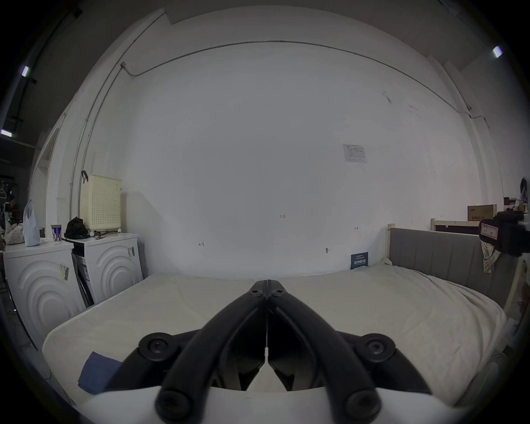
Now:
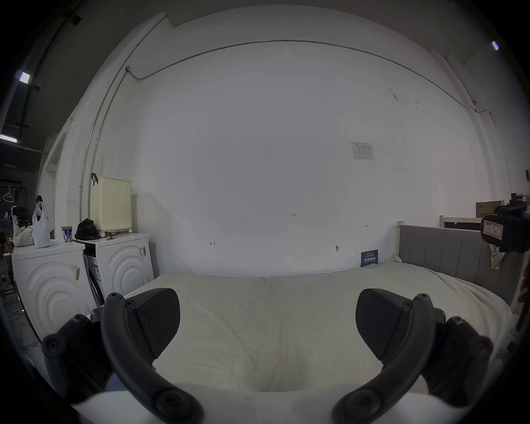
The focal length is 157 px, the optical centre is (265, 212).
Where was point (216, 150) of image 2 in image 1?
[207, 150]
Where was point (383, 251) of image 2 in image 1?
[373, 253]
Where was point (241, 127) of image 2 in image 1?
[233, 127]
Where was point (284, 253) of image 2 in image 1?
[273, 255]
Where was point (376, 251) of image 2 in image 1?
[366, 253]
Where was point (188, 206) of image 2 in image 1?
[177, 206]
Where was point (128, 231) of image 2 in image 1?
[117, 230]
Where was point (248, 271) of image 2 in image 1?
[237, 273]
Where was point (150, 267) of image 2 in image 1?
[138, 267]
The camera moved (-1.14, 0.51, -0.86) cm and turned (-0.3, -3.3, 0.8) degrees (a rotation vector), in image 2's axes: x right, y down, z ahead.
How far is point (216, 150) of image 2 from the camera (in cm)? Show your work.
Same point in image 1: (207, 150)
Lens distortion: too large to triangulate
Estimated depth ≈ 121.6 cm
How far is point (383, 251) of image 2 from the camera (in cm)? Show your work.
Same point in image 1: (373, 253)
Lens distortion: too large to triangulate
Estimated depth ≈ 109.6 cm
